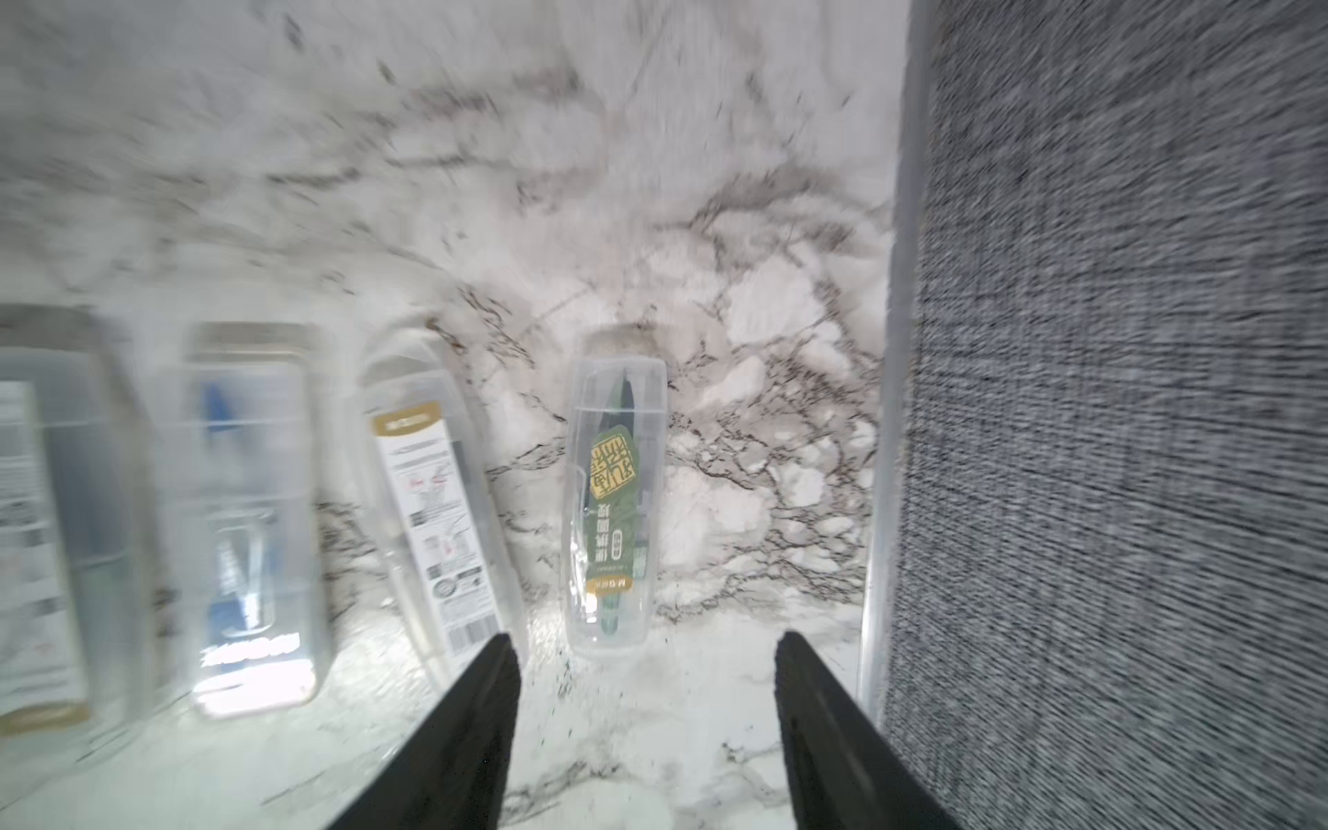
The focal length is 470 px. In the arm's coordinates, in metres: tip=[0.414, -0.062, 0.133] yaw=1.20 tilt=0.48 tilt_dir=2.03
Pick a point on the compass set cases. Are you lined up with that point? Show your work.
Compass set cases: pixel (619, 503)
Where the gripper would land: (563, 494)
Offset right in the image ≈ 0.026 m
Offset up in the image ≈ -0.007 m
Image right, in the arm's axes = (cos(yaw), sin(yaw)) = (cos(1.20), sin(1.20)) = (0.362, 0.932)
Image up, in the arm's axes = (-sin(yaw), cos(yaw)) = (-0.932, 0.362)
Move = offset right * image right + offset up * image up = 0.026 * (0.362, 0.932) + (-0.007) * (-0.932, 0.362) = (0.016, 0.022) m
New position = tip + move = (0.414, -0.062) + (0.016, 0.022) = (0.430, -0.040) m
Distance to move = sqrt(0.016^2 + 0.022^2) = 0.027 m
Lined up (within 0.02 m)? 0.027 >= 0.02, so no
